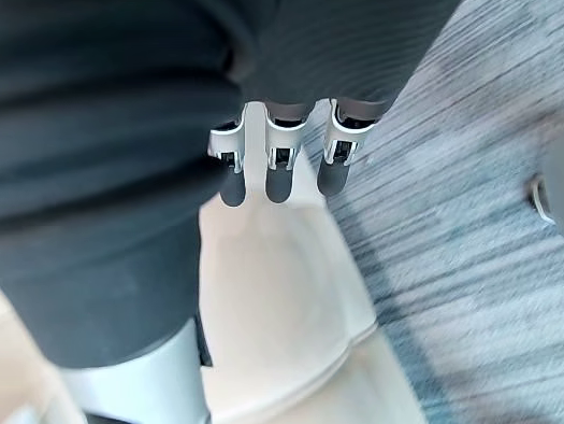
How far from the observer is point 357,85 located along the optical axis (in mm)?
89

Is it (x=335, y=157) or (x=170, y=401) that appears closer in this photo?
(x=170, y=401)

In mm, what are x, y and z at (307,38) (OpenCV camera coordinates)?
(5, -35, 68)

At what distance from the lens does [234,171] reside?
14.9 centimetres

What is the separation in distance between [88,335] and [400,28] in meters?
0.09

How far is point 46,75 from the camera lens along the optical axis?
0.04 m

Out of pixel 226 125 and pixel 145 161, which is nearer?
pixel 145 161

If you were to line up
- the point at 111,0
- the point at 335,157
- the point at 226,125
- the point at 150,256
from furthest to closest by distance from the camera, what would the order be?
the point at 335,157 → the point at 226,125 → the point at 150,256 → the point at 111,0

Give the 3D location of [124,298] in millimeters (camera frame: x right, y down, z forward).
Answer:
(-31, 17, 61)

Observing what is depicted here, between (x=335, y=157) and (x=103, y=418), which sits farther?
(x=335, y=157)

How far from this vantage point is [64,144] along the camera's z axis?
45 millimetres

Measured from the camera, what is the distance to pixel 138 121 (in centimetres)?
5.0

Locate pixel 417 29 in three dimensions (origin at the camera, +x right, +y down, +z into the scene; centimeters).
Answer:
(2.8, -3.8, 7.3)

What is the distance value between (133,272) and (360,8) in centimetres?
6.6

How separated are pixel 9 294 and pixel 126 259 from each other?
0.02 metres

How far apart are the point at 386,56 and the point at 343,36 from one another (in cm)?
1.5

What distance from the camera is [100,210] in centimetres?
5.3

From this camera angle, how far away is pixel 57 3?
0.04 meters

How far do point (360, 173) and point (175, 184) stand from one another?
564 millimetres

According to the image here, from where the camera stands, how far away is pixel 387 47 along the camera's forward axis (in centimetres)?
7.6

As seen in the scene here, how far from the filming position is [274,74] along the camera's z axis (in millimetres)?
78

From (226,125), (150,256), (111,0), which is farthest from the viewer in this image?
(226,125)

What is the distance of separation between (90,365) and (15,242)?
30mm
